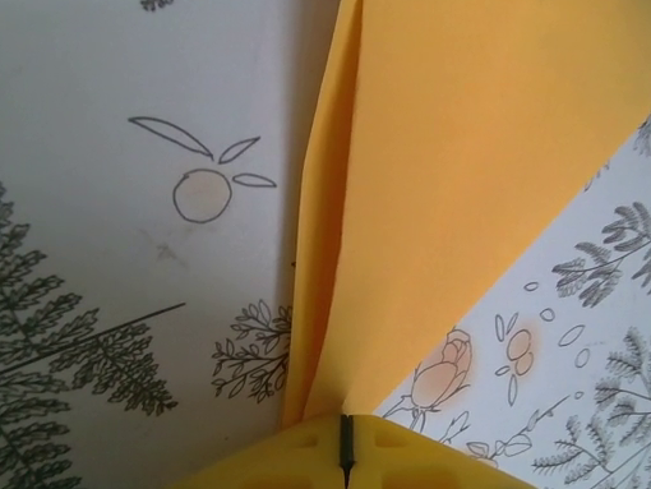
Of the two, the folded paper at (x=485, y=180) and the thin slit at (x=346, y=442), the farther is the folded paper.
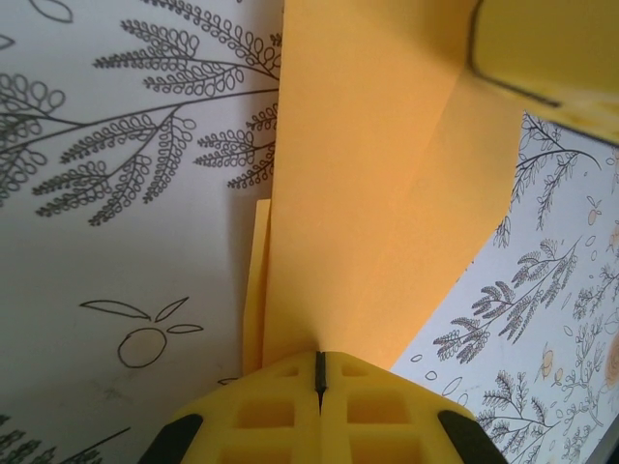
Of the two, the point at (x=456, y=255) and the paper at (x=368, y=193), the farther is the point at (x=456, y=255).
